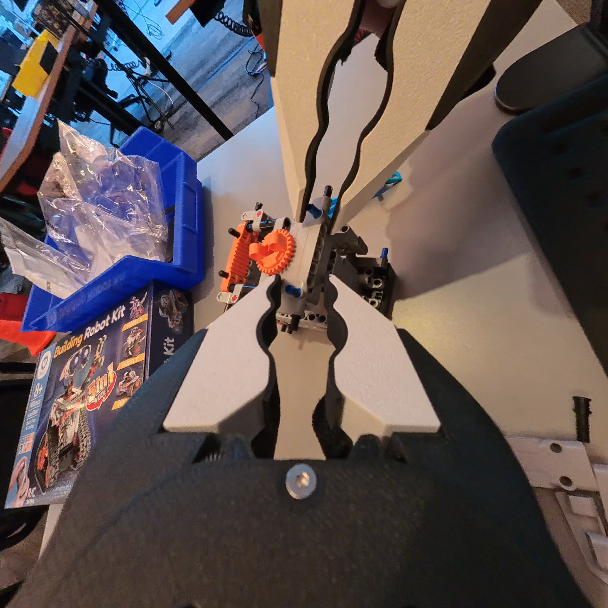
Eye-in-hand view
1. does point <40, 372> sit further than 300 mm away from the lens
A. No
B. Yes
B
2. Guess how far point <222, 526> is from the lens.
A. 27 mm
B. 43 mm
B
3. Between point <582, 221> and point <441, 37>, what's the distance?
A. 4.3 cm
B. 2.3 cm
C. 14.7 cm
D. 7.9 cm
C
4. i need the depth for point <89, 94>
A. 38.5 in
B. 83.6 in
B
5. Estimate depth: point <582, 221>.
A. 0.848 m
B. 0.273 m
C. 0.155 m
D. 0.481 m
C
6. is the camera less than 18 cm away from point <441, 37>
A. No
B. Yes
B
